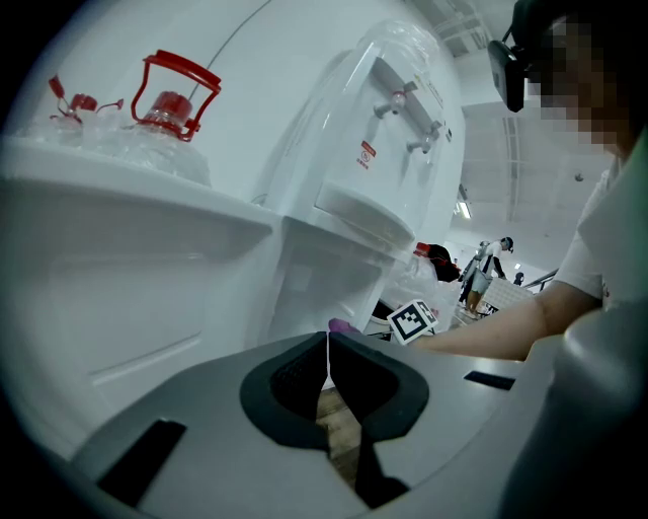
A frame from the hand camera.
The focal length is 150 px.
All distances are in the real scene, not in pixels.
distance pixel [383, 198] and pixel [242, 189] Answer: 33.5 centimetres.
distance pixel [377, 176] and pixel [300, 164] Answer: 14.7 centimetres.
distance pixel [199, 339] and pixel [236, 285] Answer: 8.4 centimetres.
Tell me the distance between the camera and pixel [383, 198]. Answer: 26.1 centimetres.
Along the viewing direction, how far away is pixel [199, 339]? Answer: 14.2 centimetres.
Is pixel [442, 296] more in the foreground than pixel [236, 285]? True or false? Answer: False.
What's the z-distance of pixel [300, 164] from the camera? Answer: 16.9 centimetres.
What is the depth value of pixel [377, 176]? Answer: 24.4 centimetres.
